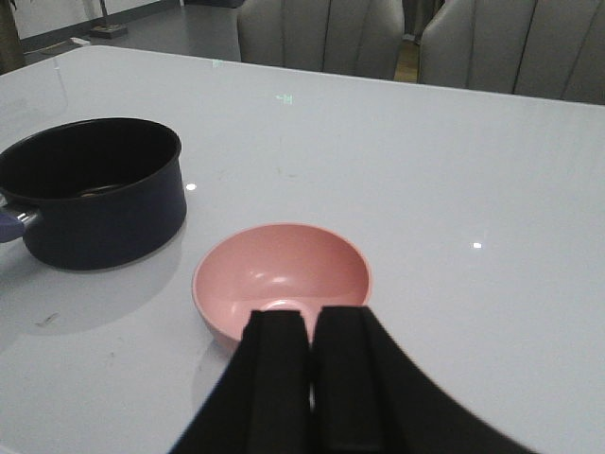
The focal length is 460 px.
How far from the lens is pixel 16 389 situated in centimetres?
34.1

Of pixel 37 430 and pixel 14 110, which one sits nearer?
pixel 37 430

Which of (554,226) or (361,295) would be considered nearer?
(361,295)

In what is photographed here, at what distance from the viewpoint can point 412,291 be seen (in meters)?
0.418

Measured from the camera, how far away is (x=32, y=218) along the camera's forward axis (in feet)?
1.265

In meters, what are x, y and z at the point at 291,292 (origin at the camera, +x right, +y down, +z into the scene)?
(-0.008, 0.066, 0.401)

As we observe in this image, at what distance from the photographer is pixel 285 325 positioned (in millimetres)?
113

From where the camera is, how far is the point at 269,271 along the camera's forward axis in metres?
0.401

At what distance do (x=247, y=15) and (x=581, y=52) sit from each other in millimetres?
831

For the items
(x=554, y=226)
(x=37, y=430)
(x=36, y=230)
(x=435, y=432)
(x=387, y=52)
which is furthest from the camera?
(x=387, y=52)

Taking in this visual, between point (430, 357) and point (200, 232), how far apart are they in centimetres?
26.3

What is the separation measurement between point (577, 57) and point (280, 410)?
1228 millimetres

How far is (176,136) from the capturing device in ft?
1.577

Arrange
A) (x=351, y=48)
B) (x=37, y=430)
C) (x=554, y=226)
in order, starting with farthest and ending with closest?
1. (x=351, y=48)
2. (x=554, y=226)
3. (x=37, y=430)

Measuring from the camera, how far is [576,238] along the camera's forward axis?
1.568 feet

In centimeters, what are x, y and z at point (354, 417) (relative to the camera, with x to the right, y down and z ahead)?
(1.0, 3.9, 9.0)

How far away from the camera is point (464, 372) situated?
349mm

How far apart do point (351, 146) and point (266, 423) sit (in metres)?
0.594

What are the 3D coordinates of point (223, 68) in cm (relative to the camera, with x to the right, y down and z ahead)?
(-15.6, -29.8, 94.8)

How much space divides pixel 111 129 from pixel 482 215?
42.2 cm

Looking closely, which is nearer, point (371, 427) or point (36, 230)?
point (371, 427)

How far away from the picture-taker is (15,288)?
0.428 metres

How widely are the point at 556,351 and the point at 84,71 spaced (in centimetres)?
94.0
